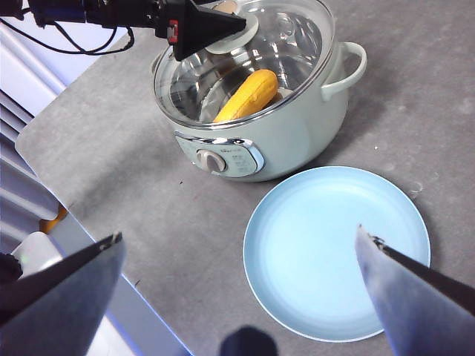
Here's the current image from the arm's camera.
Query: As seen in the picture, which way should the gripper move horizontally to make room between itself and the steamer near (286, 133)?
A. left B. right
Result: A.
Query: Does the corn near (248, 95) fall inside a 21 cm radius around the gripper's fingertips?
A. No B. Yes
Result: A.
